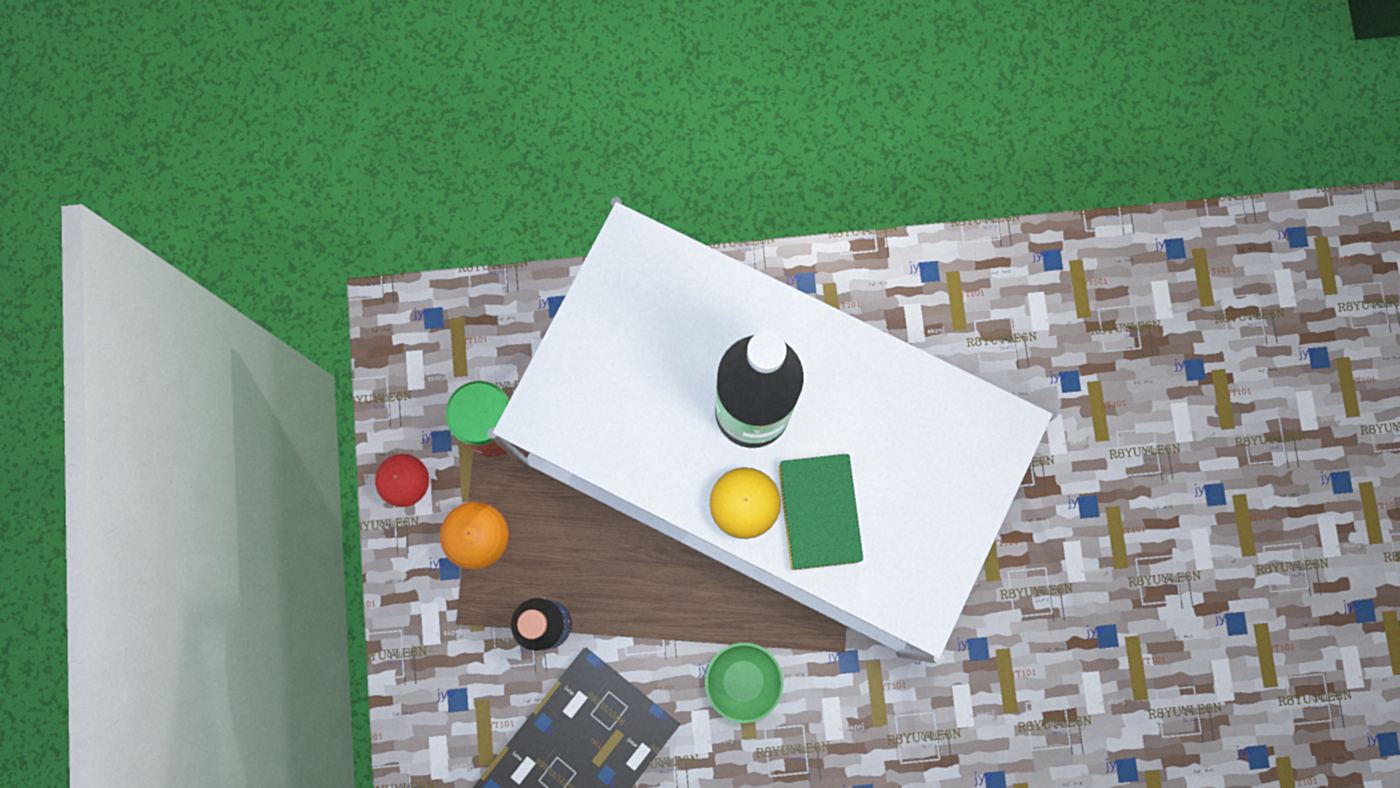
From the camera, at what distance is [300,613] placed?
1.93 meters

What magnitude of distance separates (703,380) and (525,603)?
1.087 feet

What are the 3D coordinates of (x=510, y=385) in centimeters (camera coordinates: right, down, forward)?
(-22.9, -1.0, 161.8)

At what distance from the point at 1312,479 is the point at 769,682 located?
694 mm

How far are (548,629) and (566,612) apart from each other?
9.5 centimetres

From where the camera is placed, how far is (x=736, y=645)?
5.021 feet

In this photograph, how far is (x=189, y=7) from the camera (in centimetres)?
236.3

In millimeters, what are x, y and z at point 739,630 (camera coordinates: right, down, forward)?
(46, 277, 1565)

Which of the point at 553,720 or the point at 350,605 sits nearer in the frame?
the point at 553,720

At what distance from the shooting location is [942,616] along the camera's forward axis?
1.31 meters

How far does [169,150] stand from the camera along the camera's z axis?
2.32m

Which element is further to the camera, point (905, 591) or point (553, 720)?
point (553, 720)

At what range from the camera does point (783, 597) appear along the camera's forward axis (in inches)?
61.87

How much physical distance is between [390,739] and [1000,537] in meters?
0.75

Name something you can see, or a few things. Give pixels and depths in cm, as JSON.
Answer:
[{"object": "sponge", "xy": [820, 512], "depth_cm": 129.3}, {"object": "can", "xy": [477, 415], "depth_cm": 149.8}]

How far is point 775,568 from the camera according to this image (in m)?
1.32

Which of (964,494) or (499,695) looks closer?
(964,494)

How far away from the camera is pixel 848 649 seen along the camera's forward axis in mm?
1563
